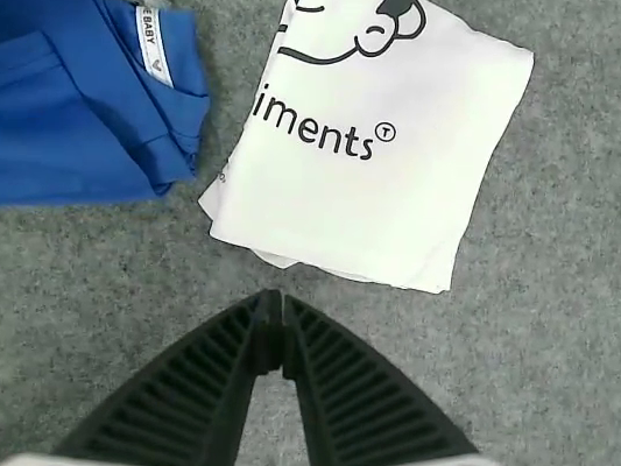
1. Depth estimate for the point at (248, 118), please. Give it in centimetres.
It's roughly 27.7 centimetres from the lens.
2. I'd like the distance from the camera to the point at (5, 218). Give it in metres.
I'd estimate 0.262 metres.
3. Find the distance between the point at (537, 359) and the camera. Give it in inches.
It's 14.4 inches away.
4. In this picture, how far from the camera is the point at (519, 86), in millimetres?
The depth is 301 millimetres.
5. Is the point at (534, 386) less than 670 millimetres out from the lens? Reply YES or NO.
YES
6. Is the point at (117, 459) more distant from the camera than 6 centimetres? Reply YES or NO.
YES
